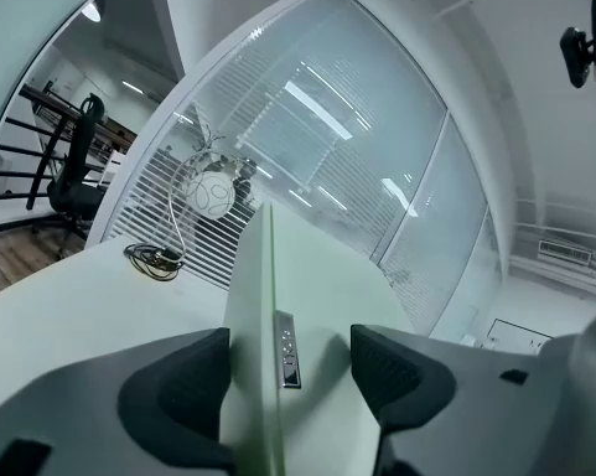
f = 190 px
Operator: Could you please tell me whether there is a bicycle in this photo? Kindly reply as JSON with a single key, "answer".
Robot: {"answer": "no"}
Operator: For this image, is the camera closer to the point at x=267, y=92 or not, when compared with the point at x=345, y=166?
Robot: yes
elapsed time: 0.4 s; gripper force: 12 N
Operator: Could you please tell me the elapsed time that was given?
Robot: It is 0.4 s.
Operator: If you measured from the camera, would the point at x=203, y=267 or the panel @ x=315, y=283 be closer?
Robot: the panel @ x=315, y=283
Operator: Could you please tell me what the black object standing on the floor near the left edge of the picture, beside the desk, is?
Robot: It is a black office chair.
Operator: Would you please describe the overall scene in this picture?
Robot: This is a wide-angle, distorted view of a bright indoor space that looks like an office, with glass partitions. Dark gripper jaws in the foreground are on either side of a pale, upright panel-like object, with a white surface beside it. A dark chair and a desk can be seen in the background.
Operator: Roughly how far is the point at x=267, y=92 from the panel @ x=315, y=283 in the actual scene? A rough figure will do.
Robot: roughly 730 mm
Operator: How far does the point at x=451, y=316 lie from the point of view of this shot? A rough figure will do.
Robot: roughly 1397 mm
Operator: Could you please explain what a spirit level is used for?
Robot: A spirit level is used to check whether a surface is perfectly horizontal or vertical.
